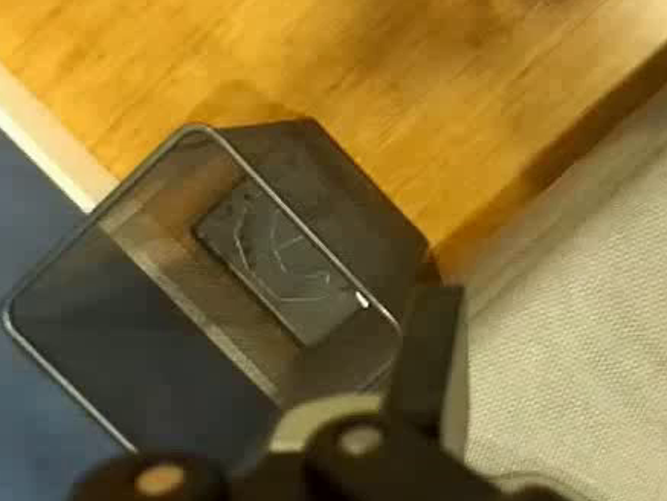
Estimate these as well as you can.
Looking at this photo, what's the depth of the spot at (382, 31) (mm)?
1306 mm
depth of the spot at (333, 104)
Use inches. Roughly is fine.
53 in
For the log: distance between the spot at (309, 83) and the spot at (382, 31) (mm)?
108 mm
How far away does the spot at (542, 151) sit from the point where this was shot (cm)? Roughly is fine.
128 cm
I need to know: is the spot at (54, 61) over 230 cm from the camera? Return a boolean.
false
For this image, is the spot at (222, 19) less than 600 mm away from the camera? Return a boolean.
false
